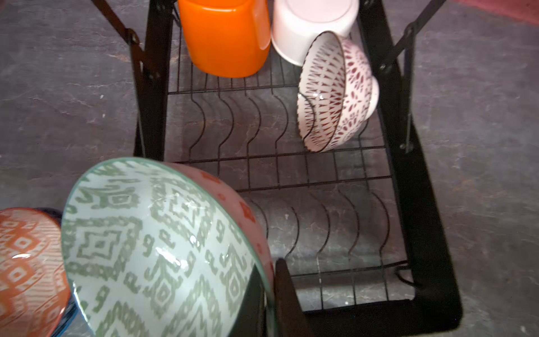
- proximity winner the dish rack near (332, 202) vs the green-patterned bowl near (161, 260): green-patterned bowl
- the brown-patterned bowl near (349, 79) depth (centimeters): 15.1
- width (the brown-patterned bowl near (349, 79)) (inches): 3.9
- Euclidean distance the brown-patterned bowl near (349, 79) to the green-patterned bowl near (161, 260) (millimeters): 189
